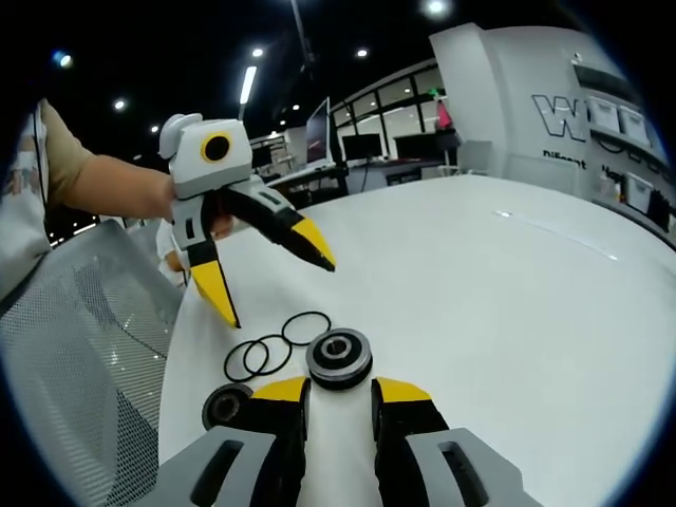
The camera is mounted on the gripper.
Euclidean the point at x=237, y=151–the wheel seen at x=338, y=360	18.2 centimeters
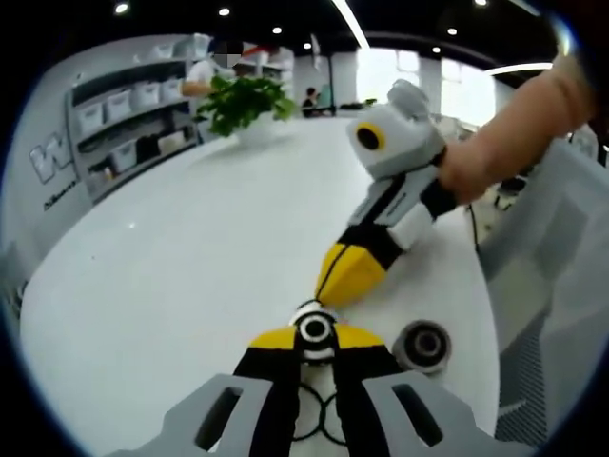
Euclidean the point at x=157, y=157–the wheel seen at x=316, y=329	224.7 centimeters
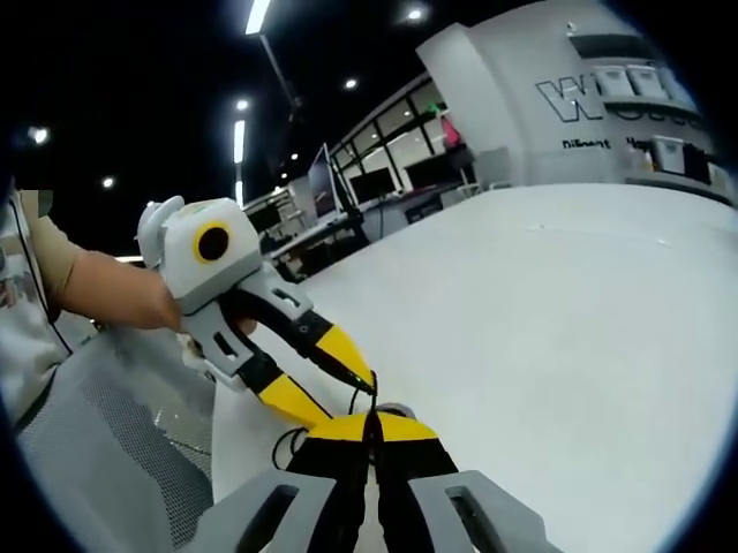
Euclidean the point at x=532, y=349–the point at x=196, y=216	25.3 centimeters
